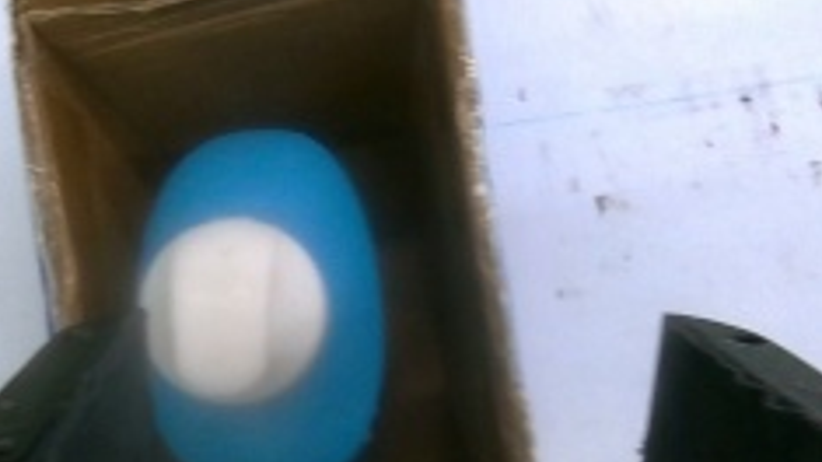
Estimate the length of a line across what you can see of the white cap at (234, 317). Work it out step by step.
Physical span ≈ 3.1 cm
Edges: (234, 218), (234, 404)
Apparent span = 404 − 218 = 186 px
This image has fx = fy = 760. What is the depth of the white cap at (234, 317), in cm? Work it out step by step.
Distance = focal length × physical span / apparent span = 760 × 3.1 / 186 = 12.7 cm
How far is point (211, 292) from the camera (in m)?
0.122
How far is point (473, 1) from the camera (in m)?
0.336
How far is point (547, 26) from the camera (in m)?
0.331
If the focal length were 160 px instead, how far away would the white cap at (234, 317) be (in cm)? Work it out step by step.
Distance = focal length × physical span / apparent span = 160 × 3.1 / 186 = 2.7 cm
